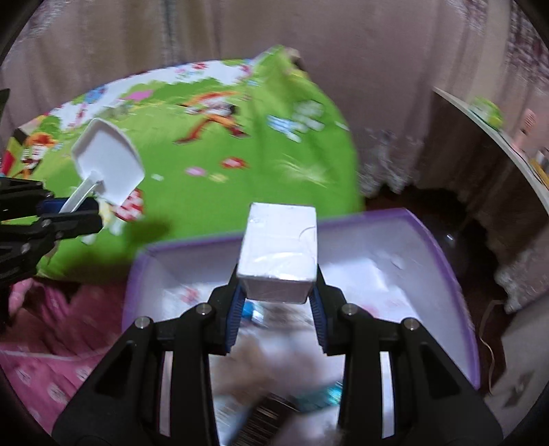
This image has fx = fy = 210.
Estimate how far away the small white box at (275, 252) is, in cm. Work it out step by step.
Real span: about 3.3 cm
Edges: (241, 250), (317, 255)
Span in pixels = sqrt((317 - 241)^2 + (255 - 250)^2) = 76 px
Distance = focal length * real span / span in pixels = 210 * 3.3 / 76 = 9.1 cm
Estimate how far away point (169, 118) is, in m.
0.362
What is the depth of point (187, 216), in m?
0.210
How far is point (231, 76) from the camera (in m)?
0.511
